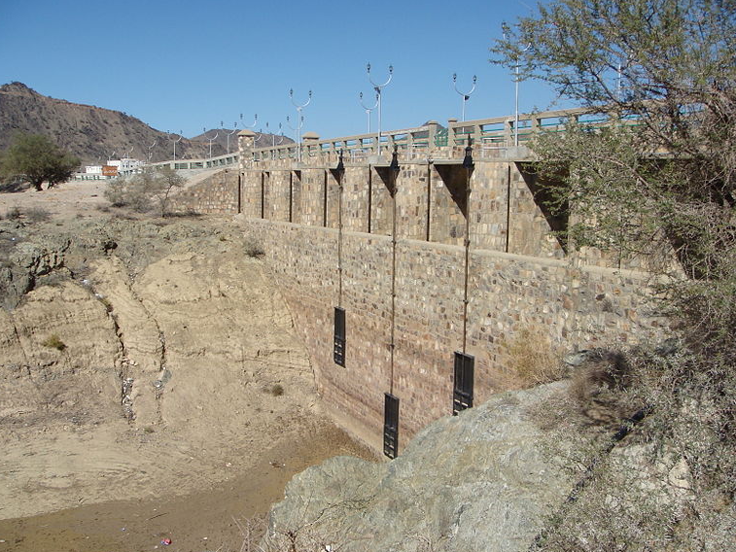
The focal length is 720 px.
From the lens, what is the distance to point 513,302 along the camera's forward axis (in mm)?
13288

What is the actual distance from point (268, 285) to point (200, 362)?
3.57m

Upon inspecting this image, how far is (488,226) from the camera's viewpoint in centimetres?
1433

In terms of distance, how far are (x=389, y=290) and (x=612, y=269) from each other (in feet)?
21.5

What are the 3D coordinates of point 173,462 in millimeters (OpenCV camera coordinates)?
(-4641, 4442, 17250)

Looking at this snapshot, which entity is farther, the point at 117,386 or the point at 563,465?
the point at 117,386

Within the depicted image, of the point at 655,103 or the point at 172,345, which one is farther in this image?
the point at 172,345

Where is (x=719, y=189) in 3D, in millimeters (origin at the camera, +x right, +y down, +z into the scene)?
(4188, -1024, 8637)

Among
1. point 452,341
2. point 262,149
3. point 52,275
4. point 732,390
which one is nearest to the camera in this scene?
point 732,390

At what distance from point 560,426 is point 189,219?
68.6ft

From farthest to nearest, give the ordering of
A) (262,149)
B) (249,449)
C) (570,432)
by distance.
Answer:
(262,149) > (249,449) > (570,432)

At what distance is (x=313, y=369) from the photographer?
21.3m

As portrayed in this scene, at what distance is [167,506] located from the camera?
610 inches

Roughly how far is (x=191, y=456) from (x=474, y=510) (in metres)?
10.9

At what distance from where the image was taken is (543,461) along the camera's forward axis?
8.62 metres

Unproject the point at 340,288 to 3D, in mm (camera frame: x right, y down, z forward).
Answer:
(-727, 324, 19309)

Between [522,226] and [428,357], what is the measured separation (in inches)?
145

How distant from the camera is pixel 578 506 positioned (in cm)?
718

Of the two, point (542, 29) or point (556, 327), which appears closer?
point (542, 29)

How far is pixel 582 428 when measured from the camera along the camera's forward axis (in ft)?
29.4

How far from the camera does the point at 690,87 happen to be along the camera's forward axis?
870 centimetres

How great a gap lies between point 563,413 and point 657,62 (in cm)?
465

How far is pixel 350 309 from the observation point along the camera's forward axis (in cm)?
1888
